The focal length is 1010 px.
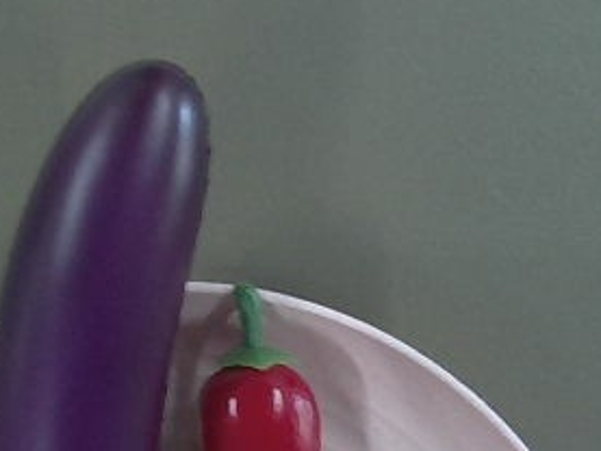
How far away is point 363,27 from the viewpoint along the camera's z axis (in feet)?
1.035

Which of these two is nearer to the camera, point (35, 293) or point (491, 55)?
point (35, 293)

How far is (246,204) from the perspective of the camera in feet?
0.977

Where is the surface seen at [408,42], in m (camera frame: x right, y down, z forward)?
(0.032, -0.055, 0.316)

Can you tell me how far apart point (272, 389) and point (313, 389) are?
0.060ft

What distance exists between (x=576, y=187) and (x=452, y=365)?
66 millimetres

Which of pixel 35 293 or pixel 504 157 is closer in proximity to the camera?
pixel 35 293

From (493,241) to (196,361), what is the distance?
9.5cm

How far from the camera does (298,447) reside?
25.3 centimetres

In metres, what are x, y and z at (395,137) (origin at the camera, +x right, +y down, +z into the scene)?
(0.028, -0.026, 0.308)

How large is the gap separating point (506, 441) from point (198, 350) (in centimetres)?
8.3

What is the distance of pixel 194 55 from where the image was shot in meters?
0.308

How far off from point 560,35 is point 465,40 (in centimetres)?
2.9

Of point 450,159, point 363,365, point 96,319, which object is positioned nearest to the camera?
point 96,319

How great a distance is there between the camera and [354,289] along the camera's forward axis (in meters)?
0.295

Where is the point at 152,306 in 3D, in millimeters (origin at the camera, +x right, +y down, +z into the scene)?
(-34, 19, 228)

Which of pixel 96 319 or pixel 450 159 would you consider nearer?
pixel 96 319

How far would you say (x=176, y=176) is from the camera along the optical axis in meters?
0.232

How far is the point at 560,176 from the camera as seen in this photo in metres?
0.310

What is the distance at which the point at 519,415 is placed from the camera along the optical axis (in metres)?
0.290

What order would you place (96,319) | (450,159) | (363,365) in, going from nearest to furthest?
(96,319), (363,365), (450,159)

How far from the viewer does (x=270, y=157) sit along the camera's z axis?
0.991 ft
